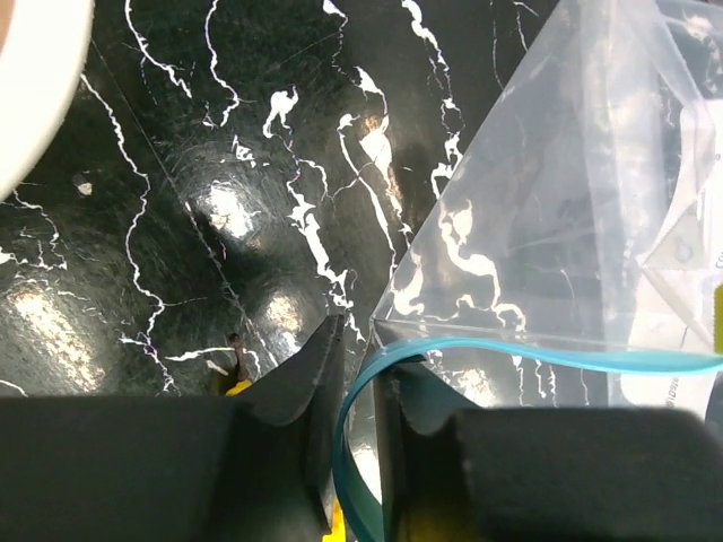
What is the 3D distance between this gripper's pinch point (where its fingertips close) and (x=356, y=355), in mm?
76

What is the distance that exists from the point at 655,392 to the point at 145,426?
0.376 meters

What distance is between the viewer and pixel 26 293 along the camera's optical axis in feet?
0.526

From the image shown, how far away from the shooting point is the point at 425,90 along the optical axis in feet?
0.693

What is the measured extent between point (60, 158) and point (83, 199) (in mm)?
16

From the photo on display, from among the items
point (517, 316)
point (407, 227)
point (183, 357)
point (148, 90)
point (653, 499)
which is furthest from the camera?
point (517, 316)

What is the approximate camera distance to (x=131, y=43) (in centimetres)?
15.9

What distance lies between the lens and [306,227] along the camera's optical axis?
0.655ft

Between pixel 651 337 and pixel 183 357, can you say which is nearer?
pixel 183 357

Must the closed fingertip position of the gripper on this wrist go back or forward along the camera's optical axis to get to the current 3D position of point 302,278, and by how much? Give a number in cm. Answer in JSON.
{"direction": "forward", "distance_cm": 5.4}

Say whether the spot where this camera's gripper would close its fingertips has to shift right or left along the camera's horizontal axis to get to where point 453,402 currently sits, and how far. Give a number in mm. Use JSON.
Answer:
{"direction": "right", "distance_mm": 18}

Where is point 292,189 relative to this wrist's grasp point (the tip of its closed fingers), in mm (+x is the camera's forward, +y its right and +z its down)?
(44, -29, -57)

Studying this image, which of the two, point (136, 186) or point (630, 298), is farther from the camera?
point (630, 298)

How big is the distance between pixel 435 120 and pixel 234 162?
0.100 m

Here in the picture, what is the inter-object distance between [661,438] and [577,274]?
26.6 cm

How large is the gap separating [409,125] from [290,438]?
0.178 m

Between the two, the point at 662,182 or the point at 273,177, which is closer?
the point at 273,177

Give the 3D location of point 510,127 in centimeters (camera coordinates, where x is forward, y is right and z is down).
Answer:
(23.5, 7.9, -8.0)

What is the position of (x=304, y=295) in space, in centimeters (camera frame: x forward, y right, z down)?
(20.5, -2.7, 0.9)

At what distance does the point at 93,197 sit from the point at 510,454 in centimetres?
17.7

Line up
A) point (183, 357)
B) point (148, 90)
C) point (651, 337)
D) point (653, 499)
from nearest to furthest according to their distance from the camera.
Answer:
point (653, 499)
point (148, 90)
point (183, 357)
point (651, 337)

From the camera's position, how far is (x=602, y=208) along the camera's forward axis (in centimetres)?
27.4

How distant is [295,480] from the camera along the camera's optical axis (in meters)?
0.069

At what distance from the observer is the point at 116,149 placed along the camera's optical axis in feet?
0.537

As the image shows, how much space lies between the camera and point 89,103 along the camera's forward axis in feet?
0.516

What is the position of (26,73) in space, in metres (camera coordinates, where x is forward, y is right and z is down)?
(0.082, -0.063, -0.038)

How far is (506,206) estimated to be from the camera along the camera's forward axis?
0.805 feet
